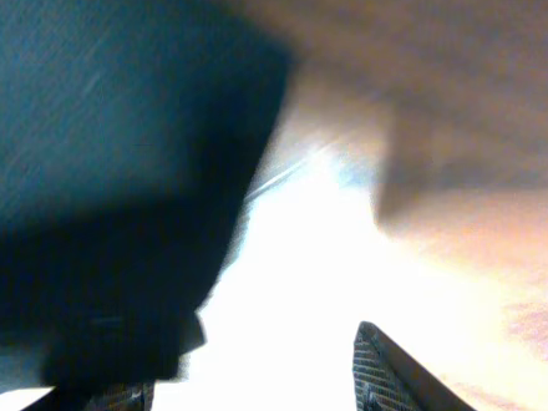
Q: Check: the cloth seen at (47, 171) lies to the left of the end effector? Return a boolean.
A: true
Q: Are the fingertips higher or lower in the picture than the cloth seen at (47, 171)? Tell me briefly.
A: In the picture, the fingertips appear lower than the cloth seen at (47, 171).
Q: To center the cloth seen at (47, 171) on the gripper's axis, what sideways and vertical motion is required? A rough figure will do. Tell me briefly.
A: Move 6cm left and 3cm up.
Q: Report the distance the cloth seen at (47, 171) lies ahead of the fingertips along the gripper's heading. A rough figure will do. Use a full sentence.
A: Counting only the direction the gripper points, the cloth seen at (47, 171) is ahead of the jaw tips by 4cm.
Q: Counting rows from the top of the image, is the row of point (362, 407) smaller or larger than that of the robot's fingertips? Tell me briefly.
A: The row number is larger for point (362, 407).
